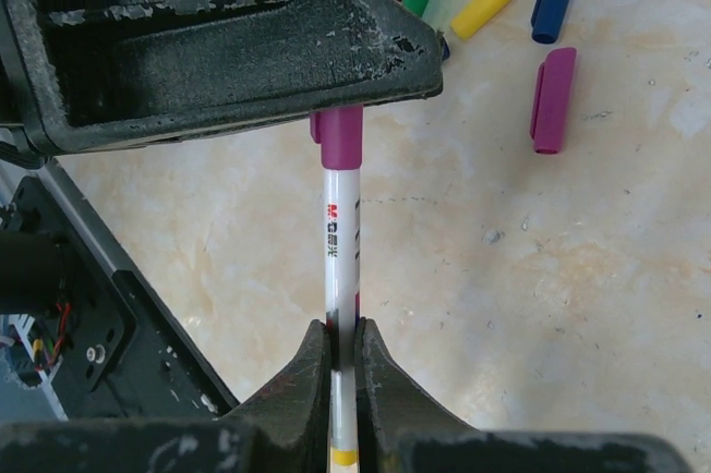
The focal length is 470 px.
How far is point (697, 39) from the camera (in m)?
0.176
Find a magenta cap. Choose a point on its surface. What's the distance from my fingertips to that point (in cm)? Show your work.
Where the fingertips would meet: at (348, 330), depth ≈ 14.9 cm
Magenta cap: at (555, 73), depth ≈ 19.1 cm
Forward = object depth - fingertip depth = 19.1 - 14.9 = 4.2 cm
Right of the fingertips ≈ 8.3 cm
Down from the fingertips ≈ -9.8 cm
Distance = √(forward² + right² + down²) = √(4.2² + 8.3² + (-9.8)²) = 13.5 cm
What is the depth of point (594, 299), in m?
0.188
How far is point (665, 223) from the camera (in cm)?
17.7
